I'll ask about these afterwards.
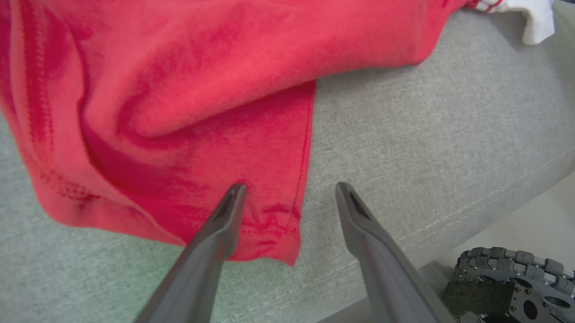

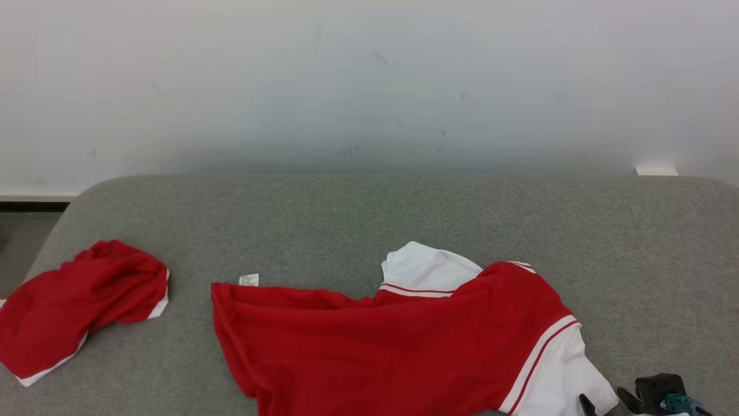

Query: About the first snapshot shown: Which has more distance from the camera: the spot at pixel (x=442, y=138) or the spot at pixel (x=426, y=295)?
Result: The spot at pixel (x=442, y=138)
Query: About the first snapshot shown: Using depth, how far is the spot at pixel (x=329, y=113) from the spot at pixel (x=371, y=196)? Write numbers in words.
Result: Two inches
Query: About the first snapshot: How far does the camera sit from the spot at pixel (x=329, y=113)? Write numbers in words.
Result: Five inches
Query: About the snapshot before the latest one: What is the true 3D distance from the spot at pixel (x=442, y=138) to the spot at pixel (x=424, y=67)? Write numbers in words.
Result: Two inches
